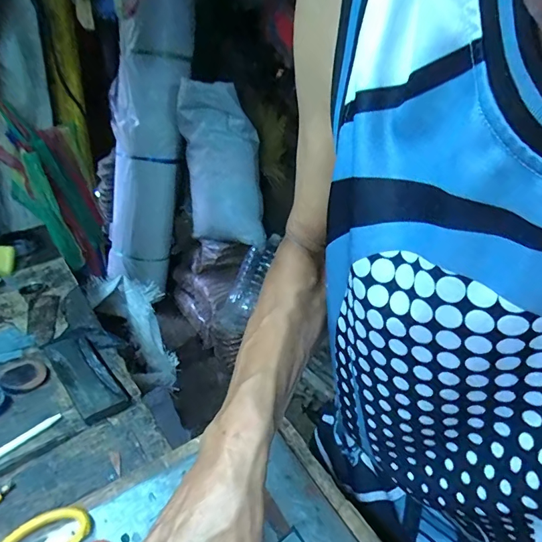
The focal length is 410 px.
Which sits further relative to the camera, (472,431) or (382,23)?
(472,431)

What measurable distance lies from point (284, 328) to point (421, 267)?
159 millimetres

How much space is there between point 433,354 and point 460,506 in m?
0.13

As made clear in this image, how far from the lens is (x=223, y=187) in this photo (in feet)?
5.56

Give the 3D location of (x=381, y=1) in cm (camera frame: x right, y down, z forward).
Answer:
(5.6, -13.7, 21.0)

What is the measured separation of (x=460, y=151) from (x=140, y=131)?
180.2cm

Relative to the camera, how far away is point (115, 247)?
198.7 centimetres

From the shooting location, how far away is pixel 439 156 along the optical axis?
0.660ft

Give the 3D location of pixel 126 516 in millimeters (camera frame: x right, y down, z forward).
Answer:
(-125, 212, 356)

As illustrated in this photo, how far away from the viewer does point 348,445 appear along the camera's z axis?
1.602 ft

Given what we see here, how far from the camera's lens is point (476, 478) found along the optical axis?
268mm

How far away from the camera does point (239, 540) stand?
25.4 centimetres

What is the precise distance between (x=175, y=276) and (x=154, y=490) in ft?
5.87

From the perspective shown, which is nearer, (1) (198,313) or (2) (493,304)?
(2) (493,304)

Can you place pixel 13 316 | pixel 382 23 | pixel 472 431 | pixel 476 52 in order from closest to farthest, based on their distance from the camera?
pixel 476 52, pixel 382 23, pixel 472 431, pixel 13 316

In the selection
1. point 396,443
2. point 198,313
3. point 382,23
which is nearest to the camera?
point 382,23

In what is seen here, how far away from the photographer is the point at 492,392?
23.6 centimetres

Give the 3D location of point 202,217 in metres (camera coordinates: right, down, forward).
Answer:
(-0.301, -0.234, 1.808)

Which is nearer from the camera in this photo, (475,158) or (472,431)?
(475,158)

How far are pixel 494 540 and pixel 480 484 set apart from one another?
0.07 metres

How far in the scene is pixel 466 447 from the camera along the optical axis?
27.5cm

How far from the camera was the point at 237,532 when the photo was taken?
25.5 centimetres

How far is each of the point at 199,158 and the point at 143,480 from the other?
154.6 cm
